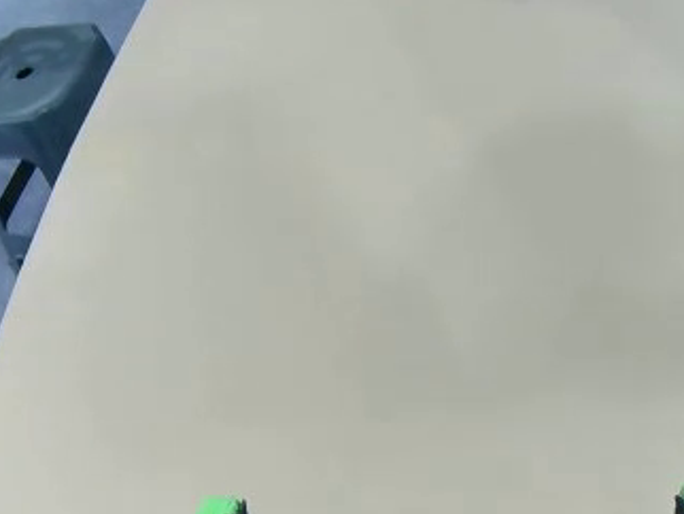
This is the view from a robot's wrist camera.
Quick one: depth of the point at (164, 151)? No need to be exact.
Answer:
~425mm.
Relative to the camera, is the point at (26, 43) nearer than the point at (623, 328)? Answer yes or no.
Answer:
No.
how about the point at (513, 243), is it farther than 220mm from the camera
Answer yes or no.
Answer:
Yes.
